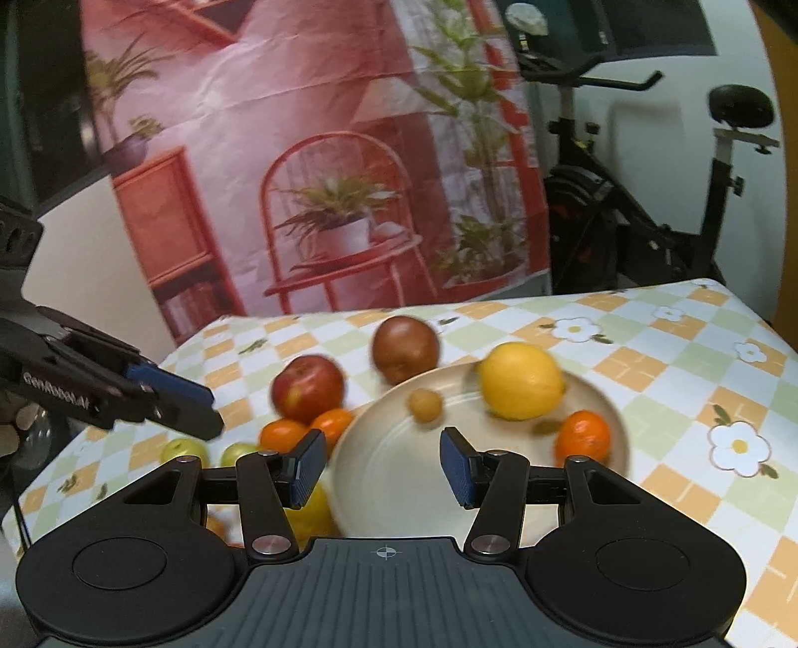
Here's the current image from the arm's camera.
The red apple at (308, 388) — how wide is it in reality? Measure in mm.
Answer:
Around 64 mm across.
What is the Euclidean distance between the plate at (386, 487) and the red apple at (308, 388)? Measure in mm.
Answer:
Just about 103 mm.
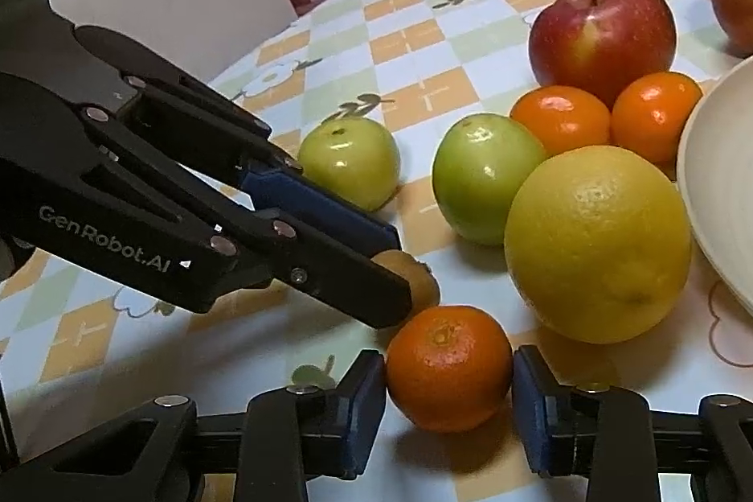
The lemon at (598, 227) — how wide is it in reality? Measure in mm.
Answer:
Around 52 mm across.
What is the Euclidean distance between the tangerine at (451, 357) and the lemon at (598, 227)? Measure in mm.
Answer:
Just about 49 mm.
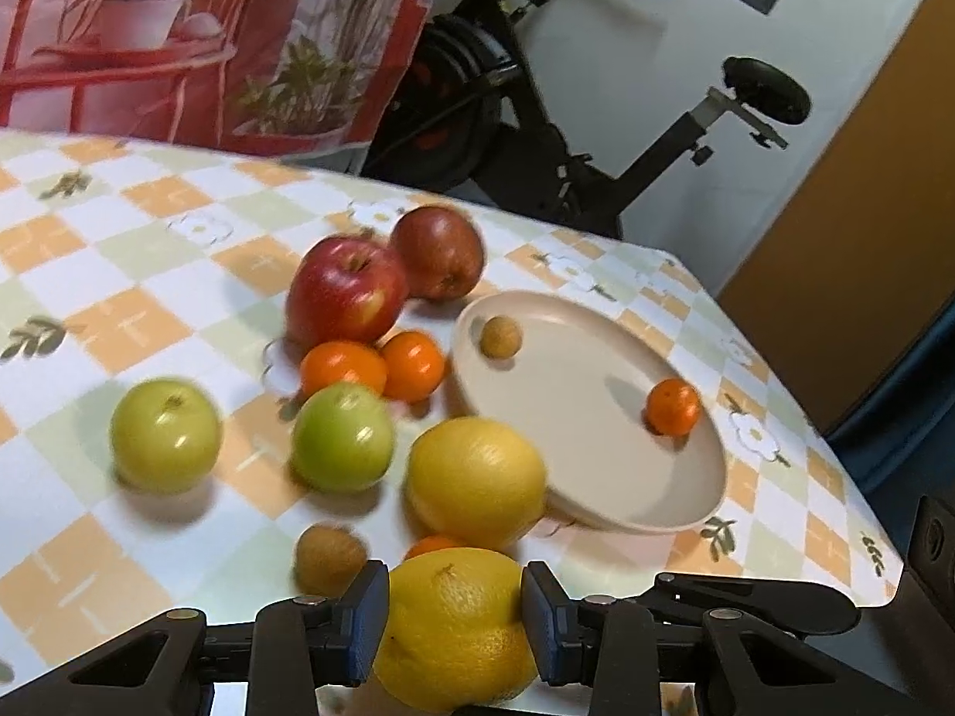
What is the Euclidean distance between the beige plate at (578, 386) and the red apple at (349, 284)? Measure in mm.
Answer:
Just about 173 mm.
